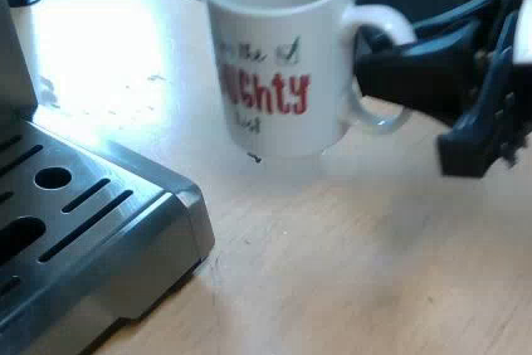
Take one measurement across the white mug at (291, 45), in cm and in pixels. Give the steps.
True span ≈ 10.5 cm
Edges: (216, 60), (409, 24)
Span in the image = sqrt((409 - 216)^2 + (60 - 24)^2) = 196 px
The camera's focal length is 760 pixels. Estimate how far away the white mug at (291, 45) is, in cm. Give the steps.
Distance = focal length * true span / span in the image = 760 * 10.5 / 196 = 40.7 cm
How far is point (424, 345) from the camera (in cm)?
42.5
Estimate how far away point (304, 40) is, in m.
0.39
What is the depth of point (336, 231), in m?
0.49
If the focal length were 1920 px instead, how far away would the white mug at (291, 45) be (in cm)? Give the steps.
Distance = focal length * true span / span in the image = 1920 * 10.5 / 196 = 102.9 cm
